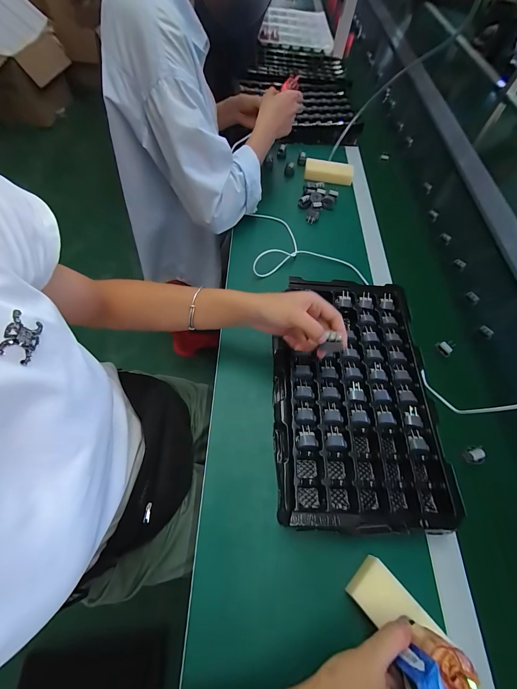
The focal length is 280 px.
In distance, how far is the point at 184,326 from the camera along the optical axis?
0.406 meters

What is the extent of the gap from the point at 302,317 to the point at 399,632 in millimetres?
326

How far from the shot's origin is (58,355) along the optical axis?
22.1 cm

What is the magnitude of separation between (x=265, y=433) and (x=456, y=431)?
0.329m

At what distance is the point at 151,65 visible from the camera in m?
0.419

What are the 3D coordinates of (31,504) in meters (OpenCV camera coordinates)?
(-0.162, 0.115, 0.200)

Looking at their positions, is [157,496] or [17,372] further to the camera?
[157,496]

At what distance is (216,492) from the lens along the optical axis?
0.375 m

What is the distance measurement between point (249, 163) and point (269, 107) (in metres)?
0.118

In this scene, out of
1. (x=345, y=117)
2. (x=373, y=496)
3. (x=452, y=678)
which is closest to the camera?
(x=452, y=678)

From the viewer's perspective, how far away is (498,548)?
0.423 meters

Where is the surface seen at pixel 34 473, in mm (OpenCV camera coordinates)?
(-163, 94, 203)

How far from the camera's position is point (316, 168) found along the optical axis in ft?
2.281

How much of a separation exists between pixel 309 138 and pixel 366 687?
1013mm

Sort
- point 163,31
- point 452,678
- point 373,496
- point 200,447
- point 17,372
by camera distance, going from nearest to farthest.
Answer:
point 17,372, point 452,678, point 373,496, point 163,31, point 200,447

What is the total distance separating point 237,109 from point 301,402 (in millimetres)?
719

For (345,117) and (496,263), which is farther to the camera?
(345,117)

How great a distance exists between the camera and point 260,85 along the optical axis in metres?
0.821

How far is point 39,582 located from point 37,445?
0.097m

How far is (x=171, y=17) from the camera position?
0.399m

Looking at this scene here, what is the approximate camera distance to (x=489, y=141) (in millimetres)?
1183

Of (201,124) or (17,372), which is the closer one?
(17,372)

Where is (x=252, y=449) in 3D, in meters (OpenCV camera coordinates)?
(-0.008, 0.152, 0.404)
